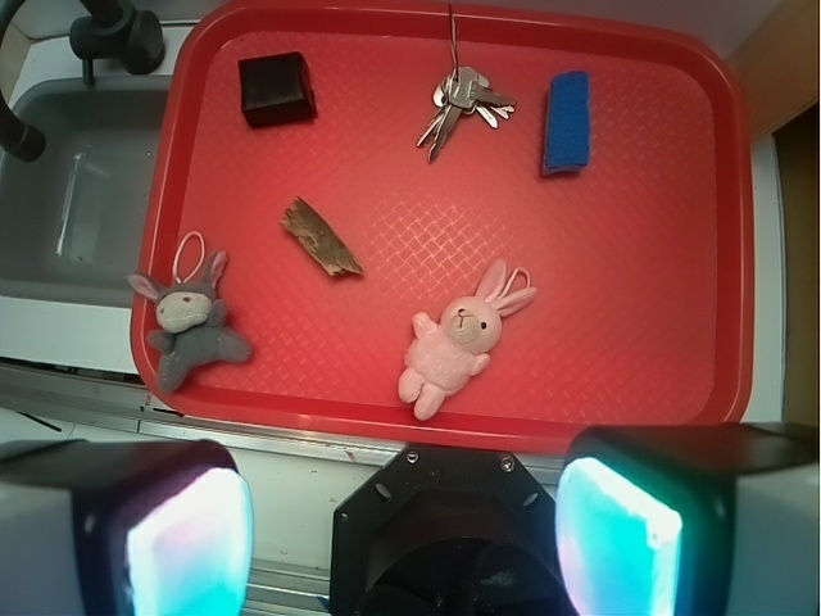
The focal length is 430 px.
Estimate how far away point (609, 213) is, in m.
0.28
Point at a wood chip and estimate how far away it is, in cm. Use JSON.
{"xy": [300, 221], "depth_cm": 27.5}
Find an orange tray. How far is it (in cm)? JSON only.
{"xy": [634, 244], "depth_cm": 28.1}
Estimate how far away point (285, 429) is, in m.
0.28
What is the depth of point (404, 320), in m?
0.28
